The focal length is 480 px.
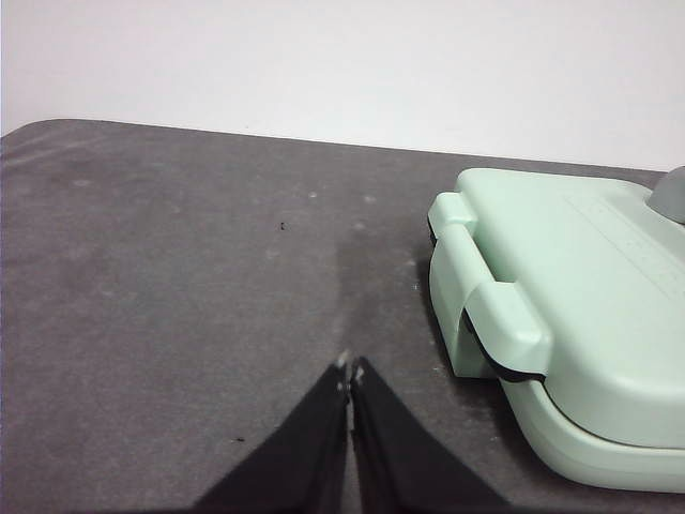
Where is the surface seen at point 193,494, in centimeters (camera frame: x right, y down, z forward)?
(-7.3, 11.0, 22.6)

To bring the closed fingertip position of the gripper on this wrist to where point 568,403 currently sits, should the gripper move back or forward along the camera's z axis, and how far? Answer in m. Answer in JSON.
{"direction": "forward", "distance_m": 0.088}

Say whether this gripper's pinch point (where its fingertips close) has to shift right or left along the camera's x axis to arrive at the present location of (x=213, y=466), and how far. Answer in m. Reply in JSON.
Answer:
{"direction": "left", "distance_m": 0.068}

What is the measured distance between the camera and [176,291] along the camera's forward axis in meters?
0.356

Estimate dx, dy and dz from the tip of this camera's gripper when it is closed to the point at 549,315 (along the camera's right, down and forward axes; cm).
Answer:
(9.4, -0.2, 11.0)

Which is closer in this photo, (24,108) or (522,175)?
(522,175)

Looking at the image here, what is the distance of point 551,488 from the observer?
249mm

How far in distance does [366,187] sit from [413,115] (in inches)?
7.32

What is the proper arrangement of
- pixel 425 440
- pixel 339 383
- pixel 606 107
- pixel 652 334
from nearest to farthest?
pixel 425 440, pixel 339 383, pixel 652 334, pixel 606 107

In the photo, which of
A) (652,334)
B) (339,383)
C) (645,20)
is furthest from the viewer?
(645,20)

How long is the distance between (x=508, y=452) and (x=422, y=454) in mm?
217

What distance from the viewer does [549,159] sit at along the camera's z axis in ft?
2.449

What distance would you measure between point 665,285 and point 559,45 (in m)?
0.509

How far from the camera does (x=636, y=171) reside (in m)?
0.736

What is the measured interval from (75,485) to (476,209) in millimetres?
282

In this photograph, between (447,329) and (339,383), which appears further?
(447,329)

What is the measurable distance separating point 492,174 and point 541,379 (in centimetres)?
20.9

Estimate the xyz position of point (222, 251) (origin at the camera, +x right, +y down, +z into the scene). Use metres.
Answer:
(-0.109, -0.006, 0.413)

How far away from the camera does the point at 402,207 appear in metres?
0.536

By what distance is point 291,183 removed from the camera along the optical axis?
559 mm

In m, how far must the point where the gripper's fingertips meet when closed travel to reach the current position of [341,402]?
0.025

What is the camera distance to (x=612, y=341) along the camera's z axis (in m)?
0.215

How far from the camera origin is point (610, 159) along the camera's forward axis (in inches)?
29.61

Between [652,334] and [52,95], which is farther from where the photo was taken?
[52,95]

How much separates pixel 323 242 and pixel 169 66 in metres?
0.371

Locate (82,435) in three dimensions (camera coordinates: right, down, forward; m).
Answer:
(-0.135, 0.090, 0.246)

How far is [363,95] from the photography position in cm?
67.6
